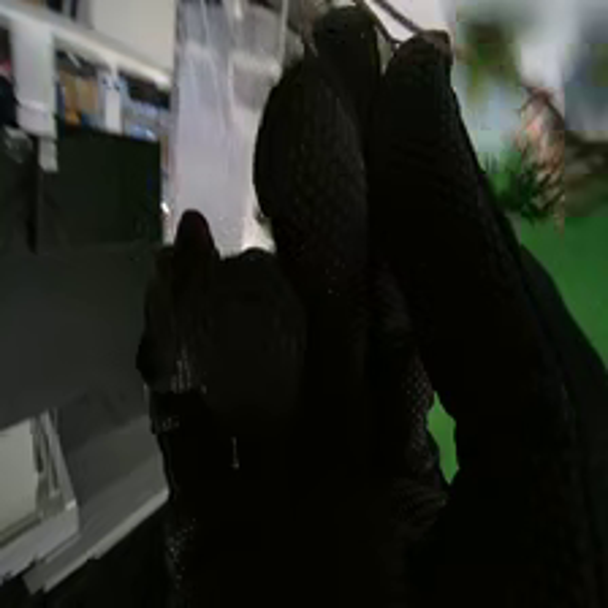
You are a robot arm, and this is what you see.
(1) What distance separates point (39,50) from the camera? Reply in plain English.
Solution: I'd say 1.5 feet.
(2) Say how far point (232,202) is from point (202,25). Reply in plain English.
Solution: My estimate is 3.1 feet.
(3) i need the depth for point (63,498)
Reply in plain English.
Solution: Looks like 5.9 feet.
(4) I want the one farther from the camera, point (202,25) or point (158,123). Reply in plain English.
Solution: Point (158,123) is farther.
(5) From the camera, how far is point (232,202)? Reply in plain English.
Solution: Roughly 9.4 feet.
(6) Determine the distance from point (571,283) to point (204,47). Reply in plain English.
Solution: approx 9.3 feet
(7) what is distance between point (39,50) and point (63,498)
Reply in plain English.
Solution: ~6.2 feet
